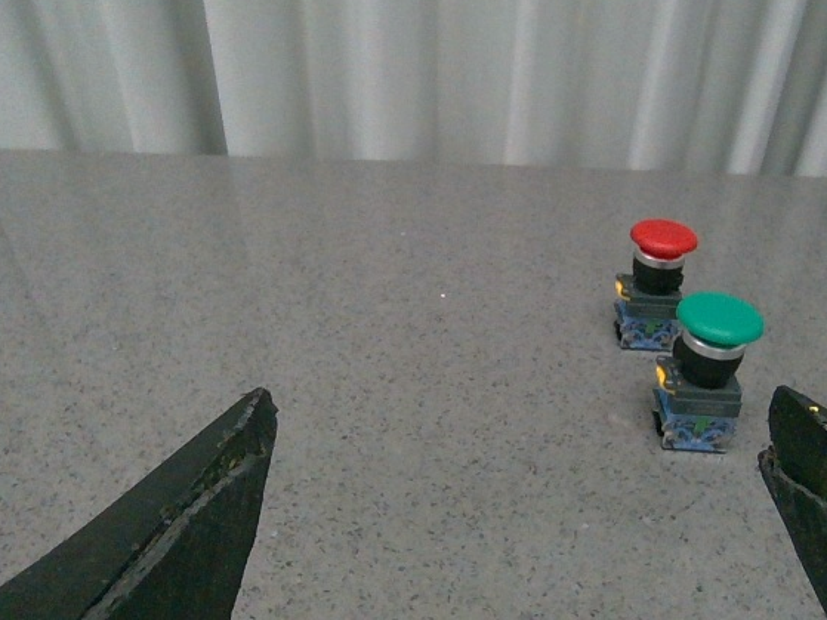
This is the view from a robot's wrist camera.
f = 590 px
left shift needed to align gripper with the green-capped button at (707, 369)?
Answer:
no
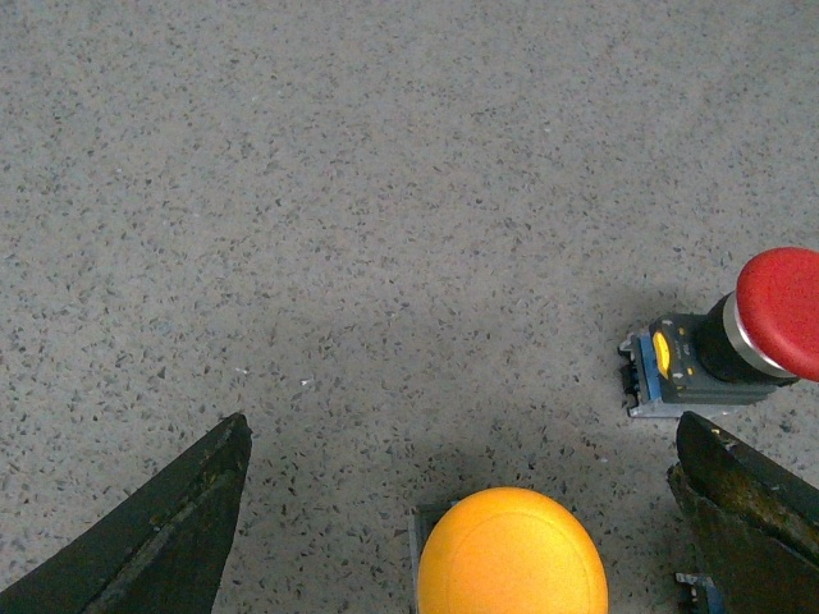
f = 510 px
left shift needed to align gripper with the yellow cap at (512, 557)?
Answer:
no
